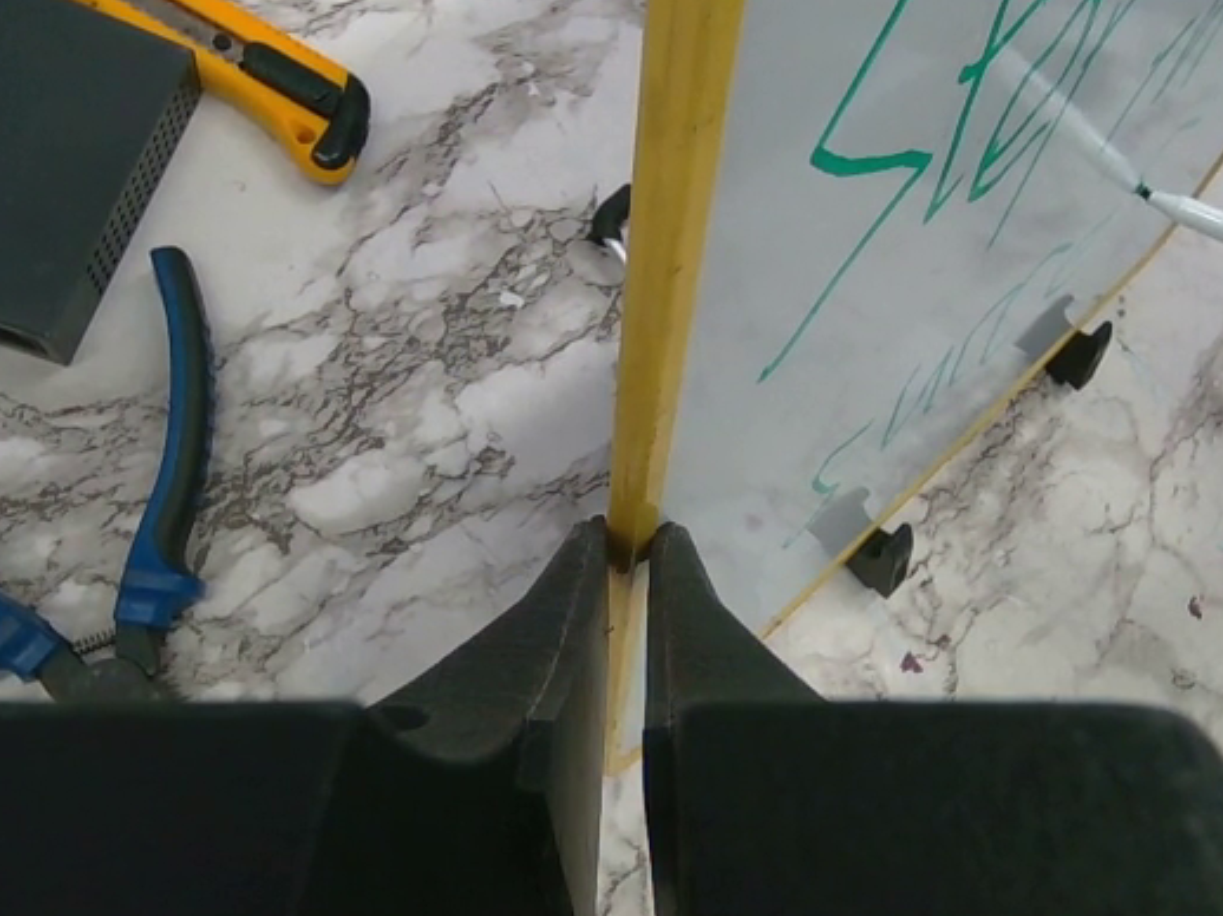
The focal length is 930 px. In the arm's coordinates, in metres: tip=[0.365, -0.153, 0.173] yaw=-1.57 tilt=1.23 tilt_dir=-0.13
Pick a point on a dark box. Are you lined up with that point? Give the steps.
Dark box: at (50, 109)
Where the gripper would land if lowered straight down: (634, 546)
Gap right in the image ≈ -0.135 m
Gap up in the image ≈ 0.139 m
Image right, in the arm's axes = (cos(yaw), sin(yaw)) = (cos(-1.57), sin(-1.57)) = (0.001, -1.000)
Image up, in the arm's axes = (-sin(yaw), cos(yaw)) = (1.000, 0.001)
Move = gap right × image right + gap up × image up = -0.135 × (0.001, -1.000) + 0.139 × (1.000, 0.001) = (0.139, 0.135) m
Target = tip + move = (0.365, -0.153) + (0.139, 0.135) = (0.504, -0.018) m
Length of the move = √(0.139² + 0.135²) = 0.194 m
Lined up (within 0.02 m)? 0.194 ≥ 0.02, so no
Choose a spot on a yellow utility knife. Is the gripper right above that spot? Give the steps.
Yellow utility knife: at (308, 100)
Where the gripper would land if lowered straight down: (634, 546)
Gap right in the image ≈ -0.069 m
Gap up in the image ≈ 0.164 m
Image right, in the arm's axes = (cos(yaw), sin(yaw)) = (cos(-1.57), sin(-1.57)) = (0.001, -1.000)
Image up, in the arm's axes = (-sin(yaw), cos(yaw)) = (1.000, 0.001)
Move = gap right × image right + gap up × image up = -0.069 × (0.001, -1.000) + 0.164 × (1.000, 0.001) = (0.164, 0.069) m
Target = tip + move = (0.365, -0.153) + (0.164, 0.069) = (0.529, -0.084) m
Length of the move = √(0.164² + 0.069²) = 0.178 m
Lined up (within 0.02 m)? 0.178 ≥ 0.02, so no
